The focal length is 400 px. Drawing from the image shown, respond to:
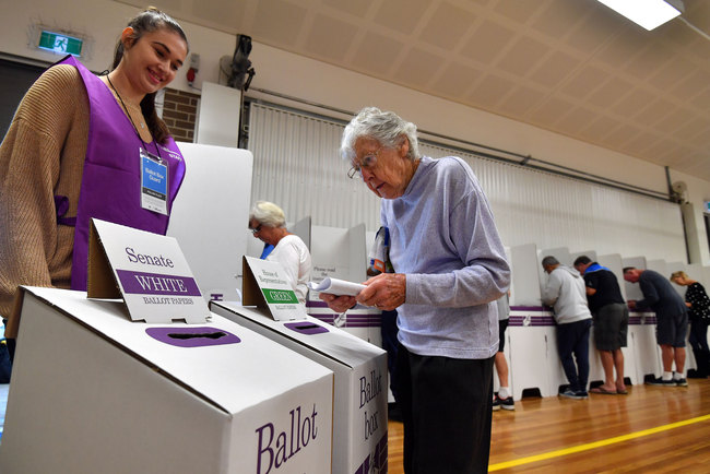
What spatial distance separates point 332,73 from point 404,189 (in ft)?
12.5

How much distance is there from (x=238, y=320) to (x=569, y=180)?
20.7 feet

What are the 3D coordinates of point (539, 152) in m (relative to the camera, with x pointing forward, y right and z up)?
(5.71, 2.64, 1.21)

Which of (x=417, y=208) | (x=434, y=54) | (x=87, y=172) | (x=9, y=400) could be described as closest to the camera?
(x=9, y=400)

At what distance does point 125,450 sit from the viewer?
0.33 meters

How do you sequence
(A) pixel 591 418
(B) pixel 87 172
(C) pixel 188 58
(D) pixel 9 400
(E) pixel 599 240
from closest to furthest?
(D) pixel 9 400
(B) pixel 87 172
(A) pixel 591 418
(C) pixel 188 58
(E) pixel 599 240

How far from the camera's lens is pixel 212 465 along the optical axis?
302 mm

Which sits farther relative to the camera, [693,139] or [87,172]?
[693,139]

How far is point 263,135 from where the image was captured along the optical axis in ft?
12.7

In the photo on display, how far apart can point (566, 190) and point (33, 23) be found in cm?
634

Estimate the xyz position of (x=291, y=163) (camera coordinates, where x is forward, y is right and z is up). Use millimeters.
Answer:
(3979, -637, 735)

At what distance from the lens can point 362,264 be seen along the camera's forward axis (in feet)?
11.6

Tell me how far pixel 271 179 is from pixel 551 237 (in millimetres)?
3943

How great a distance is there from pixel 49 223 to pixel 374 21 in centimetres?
397

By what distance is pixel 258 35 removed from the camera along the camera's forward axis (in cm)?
393

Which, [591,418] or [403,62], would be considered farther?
[403,62]

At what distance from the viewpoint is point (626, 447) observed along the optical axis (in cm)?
215

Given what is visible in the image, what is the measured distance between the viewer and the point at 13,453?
0.40 metres

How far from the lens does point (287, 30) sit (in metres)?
3.91

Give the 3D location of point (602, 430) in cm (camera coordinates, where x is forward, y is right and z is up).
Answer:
(250, 155, -121)

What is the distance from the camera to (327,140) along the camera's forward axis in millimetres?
4266

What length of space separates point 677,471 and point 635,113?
545 cm

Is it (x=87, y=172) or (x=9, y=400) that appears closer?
(x=9, y=400)
